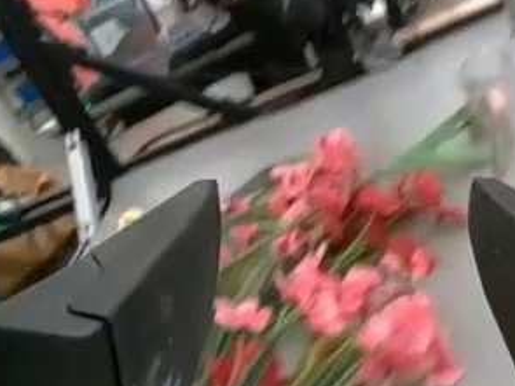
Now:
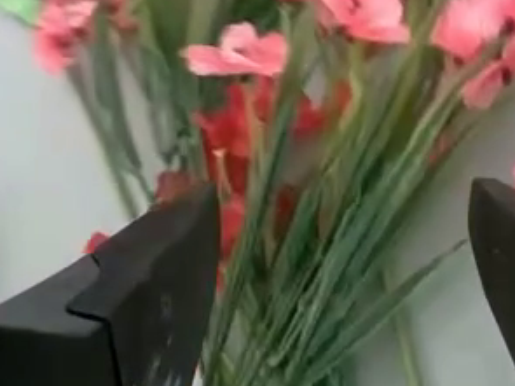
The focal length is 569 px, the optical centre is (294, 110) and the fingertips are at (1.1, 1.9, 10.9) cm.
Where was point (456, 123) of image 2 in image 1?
out of view
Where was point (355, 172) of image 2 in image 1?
out of view
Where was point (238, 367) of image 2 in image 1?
out of view
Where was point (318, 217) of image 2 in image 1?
out of view
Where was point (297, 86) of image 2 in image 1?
[274, 349]
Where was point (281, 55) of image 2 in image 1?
[267, 320]
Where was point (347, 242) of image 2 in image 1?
out of view
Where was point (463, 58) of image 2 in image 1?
[371, 356]
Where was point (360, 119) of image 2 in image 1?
[302, 381]
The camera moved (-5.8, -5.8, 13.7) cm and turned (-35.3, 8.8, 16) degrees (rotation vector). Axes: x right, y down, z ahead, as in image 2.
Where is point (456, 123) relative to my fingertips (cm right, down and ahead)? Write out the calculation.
In image 1: out of view, so can't triangulate
Estimated depth ≈ 20.4 cm
Right of the camera = (x - centre x) · depth / focal length = (456 - 294) · 20.4 / 569 = 5.8 cm
Down from the camera = (y - centre y) · depth / focal length = (123 - 110) · 20.4 / 569 = 0.5 cm
Offset = (right, down, depth) - fingertips = (5.8, 0.5, 20.4) - (1.1, 1.9, 10.9) = (4.7, -1.4, 9.5) cm
Between the fingers? no
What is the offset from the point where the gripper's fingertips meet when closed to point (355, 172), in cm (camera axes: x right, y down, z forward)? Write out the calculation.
In image 1: out of view, so can't triangulate
Estimated depth ≈ 20.3 cm
Right of the camera = (x - centre x) · depth / focal length = (355 - 294) · 20.3 / 569 = 2.2 cm
Down from the camera = (y - centre y) · depth / focal length = (172 - 110) · 20.3 / 569 = 2.2 cm
Offset = (right, down, depth) - fingertips = (2.2, 2.2, 20.3) - (1.1, 1.9, 10.9) = (1.1, 0.3, 9.4) cm
Between the fingers? no
